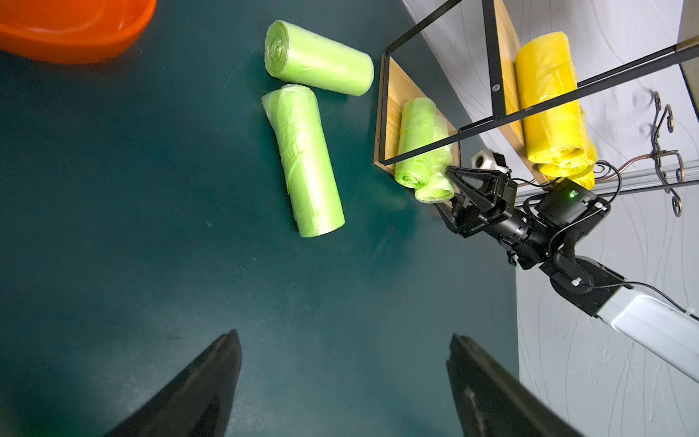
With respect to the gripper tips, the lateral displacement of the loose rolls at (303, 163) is forty-two millimetres left.
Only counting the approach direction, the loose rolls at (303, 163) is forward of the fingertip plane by one hundred seventy-one millimetres.
